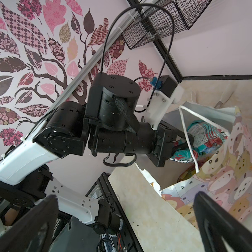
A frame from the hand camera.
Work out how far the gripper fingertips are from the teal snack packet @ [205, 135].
23.4 cm

